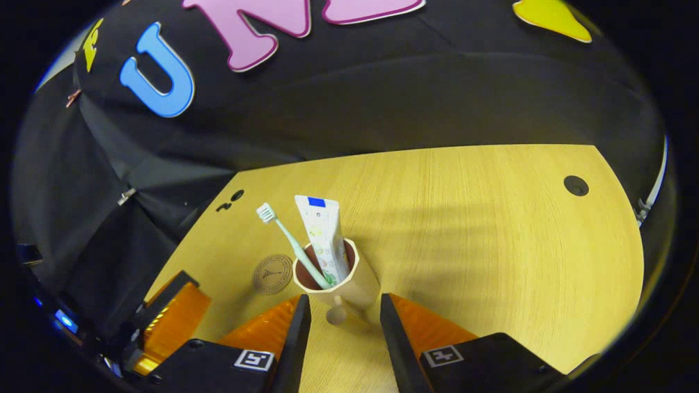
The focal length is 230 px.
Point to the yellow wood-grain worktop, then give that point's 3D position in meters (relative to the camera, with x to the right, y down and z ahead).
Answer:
[485, 232], at (0.184, 0.055, 0.259)

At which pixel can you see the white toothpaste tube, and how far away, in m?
(325, 235), 0.202 m

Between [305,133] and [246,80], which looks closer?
[246,80]

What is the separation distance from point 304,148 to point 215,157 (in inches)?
13.50

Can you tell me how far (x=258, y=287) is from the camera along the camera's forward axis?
32.9 centimetres

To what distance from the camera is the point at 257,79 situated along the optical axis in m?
0.345

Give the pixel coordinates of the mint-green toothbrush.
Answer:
[291,239]

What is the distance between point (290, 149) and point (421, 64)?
0.390 meters

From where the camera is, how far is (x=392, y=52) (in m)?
0.267

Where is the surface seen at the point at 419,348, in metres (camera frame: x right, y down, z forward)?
(0.032, 0.077, 0.074)

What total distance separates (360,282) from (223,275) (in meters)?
0.327

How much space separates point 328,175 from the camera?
1.680 feet

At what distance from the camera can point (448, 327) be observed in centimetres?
8.8

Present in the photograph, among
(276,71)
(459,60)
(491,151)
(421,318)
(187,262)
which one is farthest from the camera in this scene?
(187,262)

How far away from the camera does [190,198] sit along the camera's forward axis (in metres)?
0.767

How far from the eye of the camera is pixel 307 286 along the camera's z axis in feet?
0.713

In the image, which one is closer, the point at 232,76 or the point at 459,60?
the point at 459,60

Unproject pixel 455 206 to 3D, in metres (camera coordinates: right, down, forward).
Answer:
(0.161, 0.017, 0.314)

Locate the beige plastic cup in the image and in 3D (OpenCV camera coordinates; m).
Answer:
(348, 285), at (0.000, 0.097, 0.200)

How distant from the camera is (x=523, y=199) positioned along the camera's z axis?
0.266 meters

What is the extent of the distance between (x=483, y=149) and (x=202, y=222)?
790mm

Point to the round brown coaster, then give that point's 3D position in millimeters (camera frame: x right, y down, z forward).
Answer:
[273, 275], at (-127, 151, 342)
